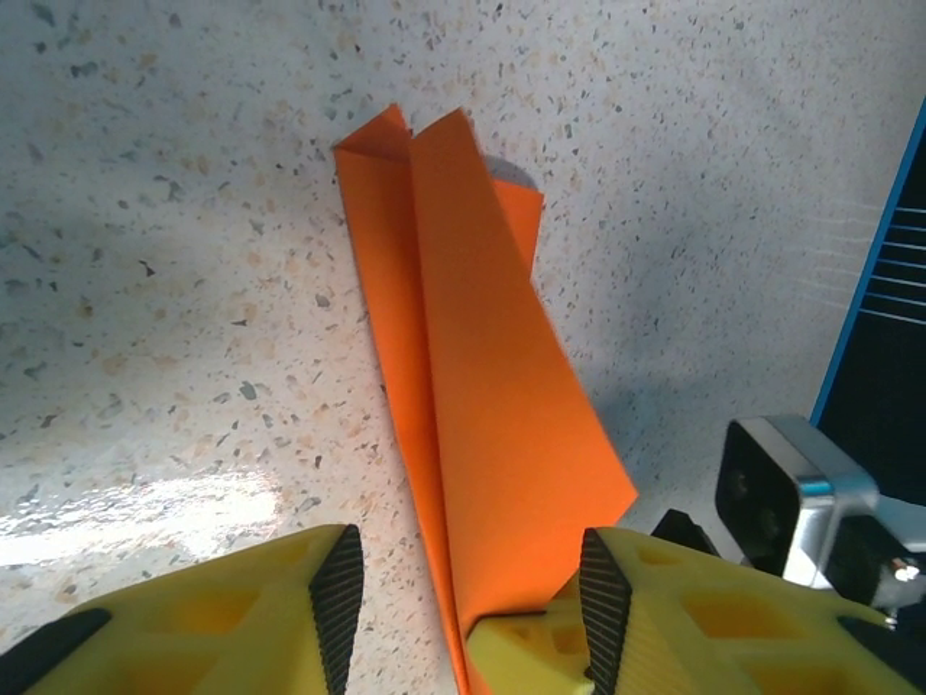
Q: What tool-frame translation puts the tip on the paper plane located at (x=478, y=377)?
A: Looks like 0.1 inches right, 0.1 inches up and 2.1 inches forward.
